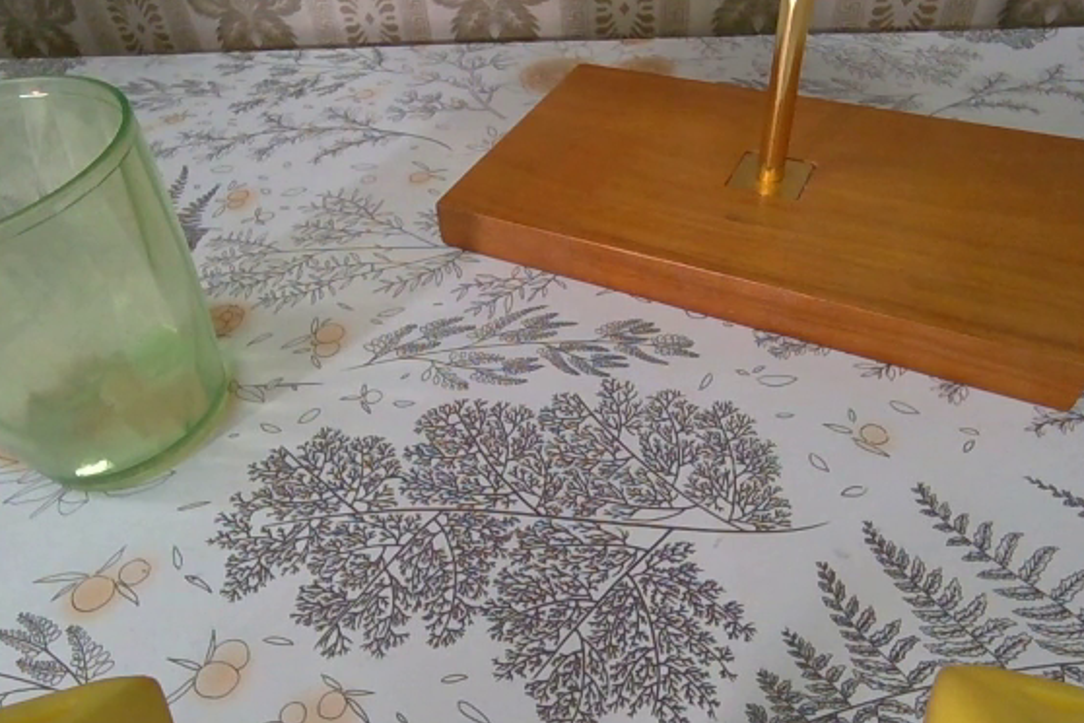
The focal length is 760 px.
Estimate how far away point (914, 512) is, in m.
0.20
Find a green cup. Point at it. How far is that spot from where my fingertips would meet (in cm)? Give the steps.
Where the fingertips would meet: pixel (549, 710), depth: about 9.3 cm
Green cup: pixel (49, 276), depth: about 16.5 cm
Forward = object depth - fingertip depth = 16.5 - 9.3 = 7.2 cm
Right of the fingertips: about -10.9 cm
Down from the fingertips: about -6.7 cm
Distance = sqrt(forward^2 + right^2 + down^2) = sqrt(7.2^2 + (-10.9)^2 + (-6.7)^2) = 14.7 cm
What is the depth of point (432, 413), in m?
0.23
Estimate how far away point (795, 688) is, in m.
0.17
